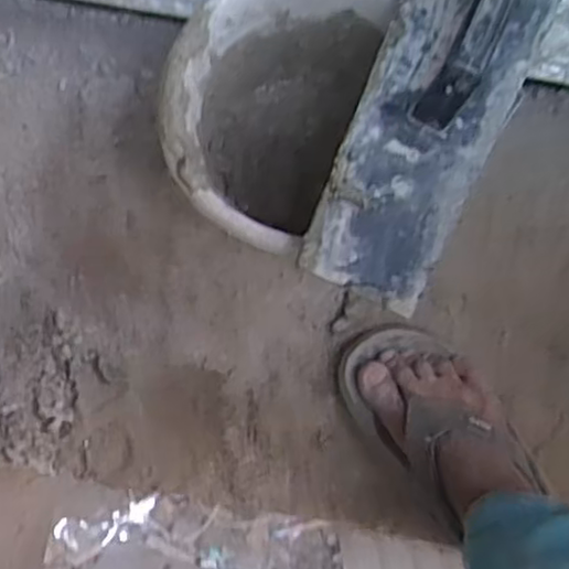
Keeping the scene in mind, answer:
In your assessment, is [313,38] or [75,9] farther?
[75,9]

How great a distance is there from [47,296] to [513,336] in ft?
1.405

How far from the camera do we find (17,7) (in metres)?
0.742

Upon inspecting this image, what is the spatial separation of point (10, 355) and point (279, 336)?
0.249m

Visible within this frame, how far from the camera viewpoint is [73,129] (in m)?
0.731

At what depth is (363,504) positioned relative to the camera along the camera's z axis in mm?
670

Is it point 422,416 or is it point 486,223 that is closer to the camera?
point 422,416

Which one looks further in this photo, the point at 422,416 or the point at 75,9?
the point at 75,9

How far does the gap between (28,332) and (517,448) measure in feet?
1.466

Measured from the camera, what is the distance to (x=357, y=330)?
2.313 ft

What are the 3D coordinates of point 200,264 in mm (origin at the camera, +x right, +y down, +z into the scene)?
(-80, -19, 717)

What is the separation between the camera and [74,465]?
0.686 meters

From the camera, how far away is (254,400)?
2.292ft

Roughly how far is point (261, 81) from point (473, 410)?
0.350 m

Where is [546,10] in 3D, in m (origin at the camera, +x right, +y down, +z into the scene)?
(0.202, -0.212, 0.589)

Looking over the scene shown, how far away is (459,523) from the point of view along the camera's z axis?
62.8 cm

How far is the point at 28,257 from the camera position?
71.3cm

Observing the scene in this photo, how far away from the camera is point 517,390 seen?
2.253 ft

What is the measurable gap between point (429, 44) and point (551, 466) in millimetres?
373

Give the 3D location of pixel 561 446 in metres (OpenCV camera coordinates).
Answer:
(0.239, 0.138, 0.685)

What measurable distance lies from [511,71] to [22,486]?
0.678 meters
